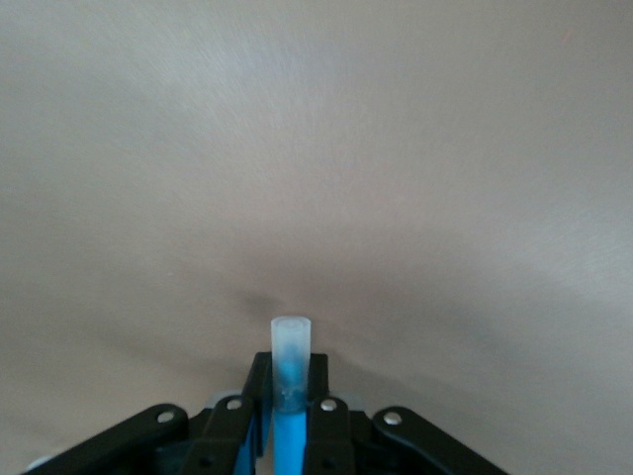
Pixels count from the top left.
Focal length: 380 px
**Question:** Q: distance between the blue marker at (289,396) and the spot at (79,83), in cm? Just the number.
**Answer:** 15.8

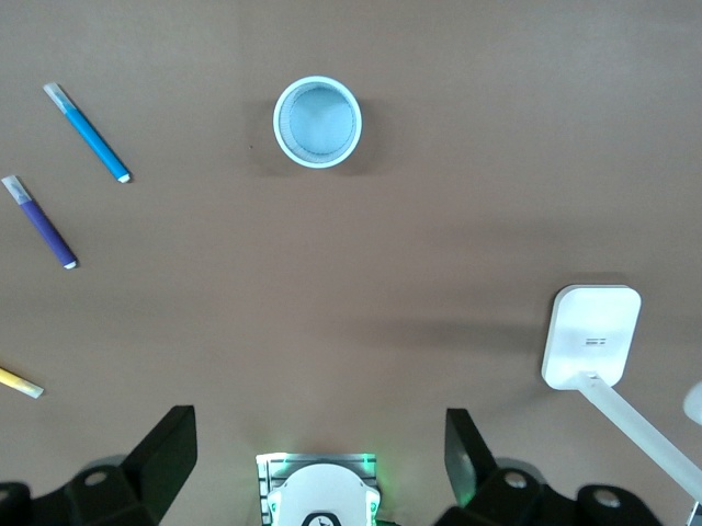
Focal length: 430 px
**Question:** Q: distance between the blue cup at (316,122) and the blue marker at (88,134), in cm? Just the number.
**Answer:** 27.9

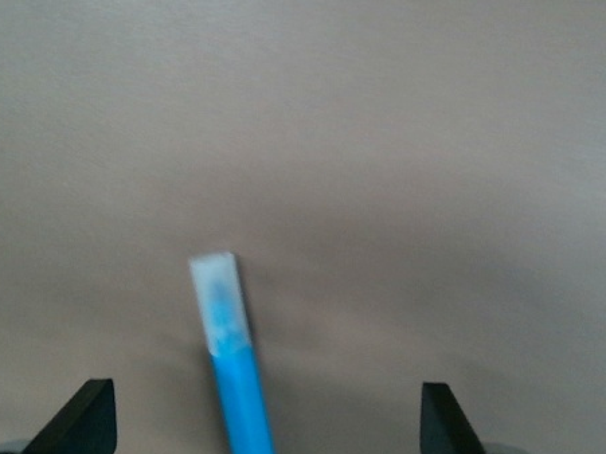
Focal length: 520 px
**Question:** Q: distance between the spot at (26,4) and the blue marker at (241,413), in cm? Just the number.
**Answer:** 16.3

